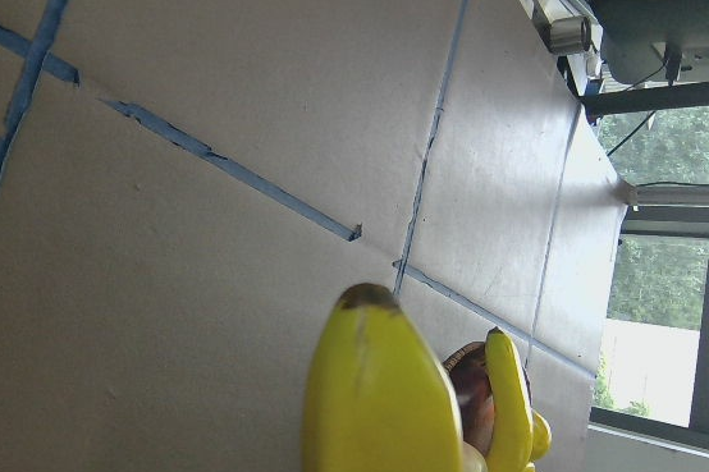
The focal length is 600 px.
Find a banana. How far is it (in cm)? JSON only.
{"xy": [380, 416], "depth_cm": 11.8}
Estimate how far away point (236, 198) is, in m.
0.420
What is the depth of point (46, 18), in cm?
31.0
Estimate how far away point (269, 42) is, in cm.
43.4
